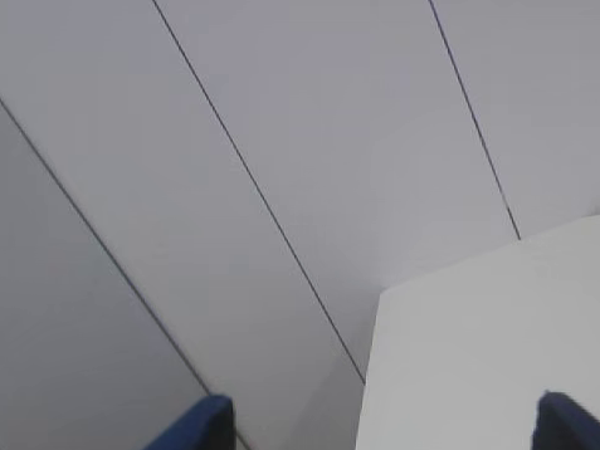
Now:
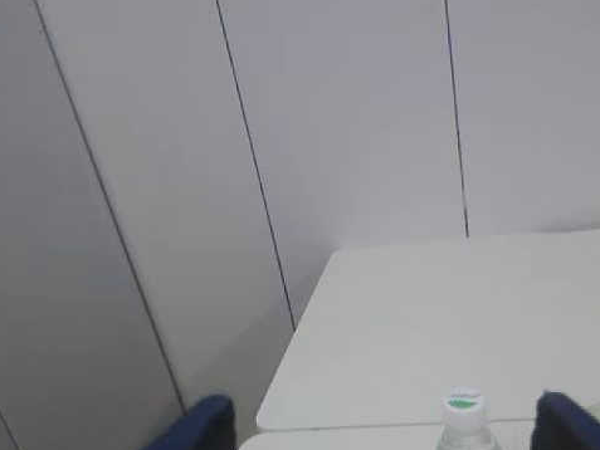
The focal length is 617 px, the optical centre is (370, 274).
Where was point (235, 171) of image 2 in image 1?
[257, 238]
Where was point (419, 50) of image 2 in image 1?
[412, 60]
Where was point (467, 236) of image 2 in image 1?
[517, 239]
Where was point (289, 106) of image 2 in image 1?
[293, 157]
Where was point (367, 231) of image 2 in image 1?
[410, 262]
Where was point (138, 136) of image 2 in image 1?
[152, 231]
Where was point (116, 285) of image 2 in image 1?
[172, 384]
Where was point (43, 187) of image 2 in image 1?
[72, 312]
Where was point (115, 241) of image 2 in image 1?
[159, 340]
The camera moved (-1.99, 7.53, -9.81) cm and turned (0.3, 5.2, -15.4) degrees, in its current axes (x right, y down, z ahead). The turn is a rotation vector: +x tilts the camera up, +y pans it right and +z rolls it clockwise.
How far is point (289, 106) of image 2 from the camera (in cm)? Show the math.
Match in image 1: (293, 157)
Lens distortion: small
Corrected for the turn = (293, 157) rotated by (-0.3, -5.2, 15.4) degrees = (270, 135)
Parallax in y = 135 - 106 = 29 px
Pixels from centre = 135 - 274 = -139 px
Depth = (focal length * move down - pixels from centre * move ahead) / parallax = (617 * 7.53 - (-139) * (-9.81)) / 29 = (4646.01 - 1363.59) / 29 = 3282.42 / 29 = 113.2 cm
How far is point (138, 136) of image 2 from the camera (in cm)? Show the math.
Match in image 1: (152, 231)
Lens distortion: small
Corrected for the turn = (152, 231) rotated by (-0.3, -5.2, 15.4) degrees = (107, 167)
Parallax in x = 107 - 138 = -31 px
Pixels from centre = 107 - 370 = -263 px
Depth = (focal length * move right - pixels from centre * move ahead) / parallax = (617 * (-1.99) - (-263) * (-9.81)) / (-31) = (-1227.83 - 2580.03) / (-31) = -3807.86 / (-31) = 122.8 cm
